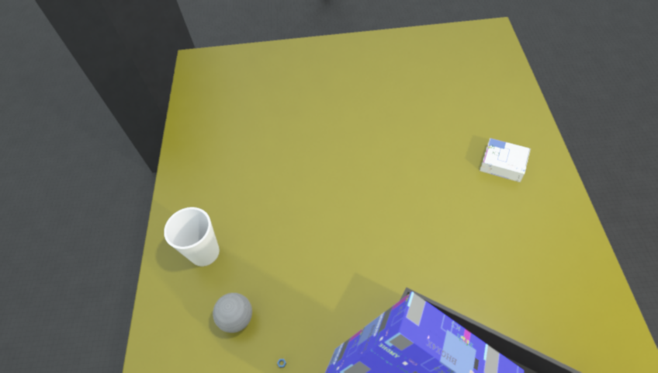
Checking: how far is the box seen at column 505, row 160 from my camera right now? Give it in cm. 93.4
What's the depth to the ball seen at column 232, row 312? Give it in cm. 76.5
How far back from the lens is the cup seen at column 192, row 232? Give it in cm. 88.5
Would you say pixel column 137, row 217 sits under 100 centimeters away from the camera? No
